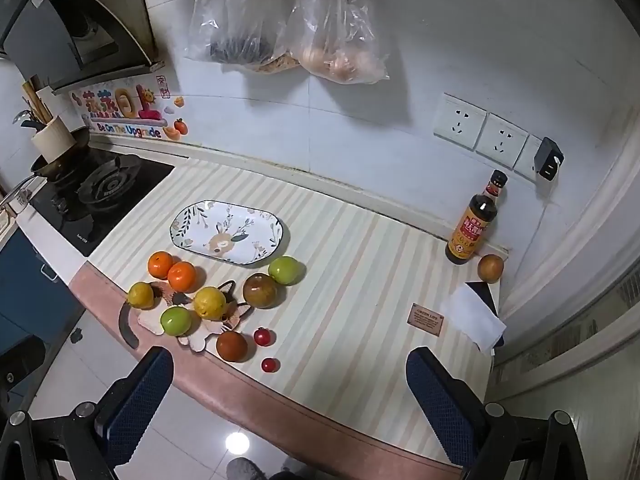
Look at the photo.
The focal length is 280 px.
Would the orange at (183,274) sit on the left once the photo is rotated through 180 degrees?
no
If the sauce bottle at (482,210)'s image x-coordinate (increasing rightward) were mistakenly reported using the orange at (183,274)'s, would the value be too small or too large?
too small
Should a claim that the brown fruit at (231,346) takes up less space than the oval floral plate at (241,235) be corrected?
no
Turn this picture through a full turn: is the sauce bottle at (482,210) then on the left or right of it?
right
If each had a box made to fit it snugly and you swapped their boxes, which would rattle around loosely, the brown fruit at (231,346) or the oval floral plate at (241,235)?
the brown fruit
